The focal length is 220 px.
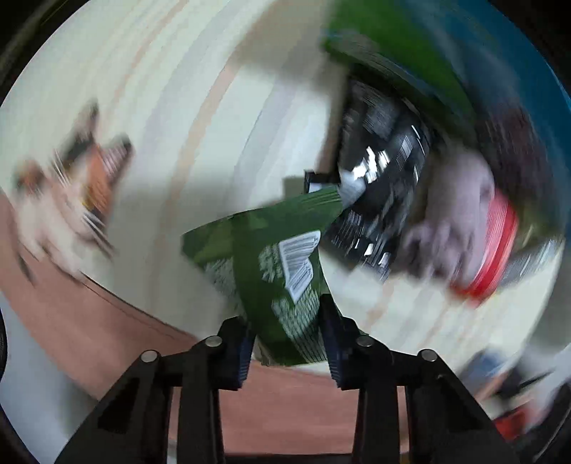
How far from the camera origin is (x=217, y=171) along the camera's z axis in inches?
4.85

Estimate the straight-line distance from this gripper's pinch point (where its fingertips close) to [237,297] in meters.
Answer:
0.048

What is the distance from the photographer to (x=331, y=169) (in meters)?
0.126

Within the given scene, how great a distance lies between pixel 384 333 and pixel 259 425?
164mm

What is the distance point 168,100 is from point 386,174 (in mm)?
149

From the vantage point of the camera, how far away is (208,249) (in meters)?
0.091

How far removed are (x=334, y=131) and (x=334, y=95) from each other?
27mm

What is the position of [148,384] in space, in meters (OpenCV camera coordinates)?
(-0.042, 0.043, 0.046)

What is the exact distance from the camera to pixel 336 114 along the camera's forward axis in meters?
0.119

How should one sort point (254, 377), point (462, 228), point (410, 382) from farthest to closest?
point (254, 377)
point (462, 228)
point (410, 382)

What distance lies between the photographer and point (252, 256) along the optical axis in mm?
87

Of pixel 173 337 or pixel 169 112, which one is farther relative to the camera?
pixel 173 337

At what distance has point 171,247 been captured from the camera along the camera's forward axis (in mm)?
131

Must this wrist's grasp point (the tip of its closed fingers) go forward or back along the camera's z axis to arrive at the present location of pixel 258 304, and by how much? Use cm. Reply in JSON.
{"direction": "back", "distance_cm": 4.3}

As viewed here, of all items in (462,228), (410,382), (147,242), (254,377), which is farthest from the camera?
(254,377)

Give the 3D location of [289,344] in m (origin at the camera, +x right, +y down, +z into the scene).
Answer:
(0.001, 0.047, 0.093)

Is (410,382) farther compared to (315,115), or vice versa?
(315,115)

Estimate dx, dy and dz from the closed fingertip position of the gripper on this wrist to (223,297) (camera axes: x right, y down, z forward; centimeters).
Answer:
(-4.2, 0.3, 0.9)

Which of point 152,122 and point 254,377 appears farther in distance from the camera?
point 254,377

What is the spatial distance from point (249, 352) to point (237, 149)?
109 mm

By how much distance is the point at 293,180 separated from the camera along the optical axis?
0.127 metres

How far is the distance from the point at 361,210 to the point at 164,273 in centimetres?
13.3

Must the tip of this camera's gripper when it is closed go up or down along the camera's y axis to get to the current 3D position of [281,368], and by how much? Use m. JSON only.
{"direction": "down", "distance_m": 0.066}

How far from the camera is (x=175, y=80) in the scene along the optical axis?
0.351 ft

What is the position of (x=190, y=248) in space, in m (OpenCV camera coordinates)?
(-0.045, 0.003, 0.095)

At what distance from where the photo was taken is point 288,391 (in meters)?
0.161

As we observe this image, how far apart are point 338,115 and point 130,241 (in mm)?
165
